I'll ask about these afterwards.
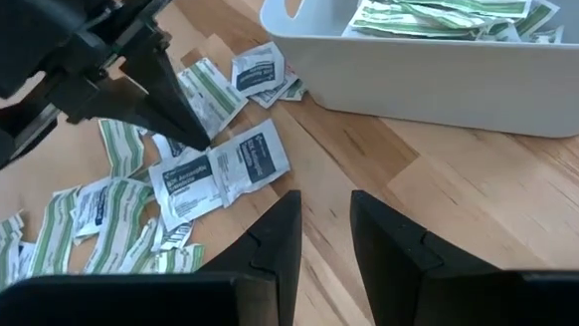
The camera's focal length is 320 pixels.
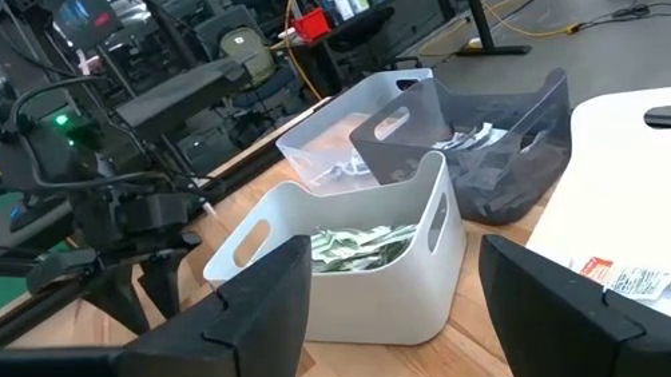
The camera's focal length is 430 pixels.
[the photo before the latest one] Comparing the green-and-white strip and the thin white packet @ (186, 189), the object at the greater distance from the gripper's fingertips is the green-and-white strip.
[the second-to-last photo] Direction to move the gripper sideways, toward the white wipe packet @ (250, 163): left.
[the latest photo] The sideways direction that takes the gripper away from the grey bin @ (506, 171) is left.
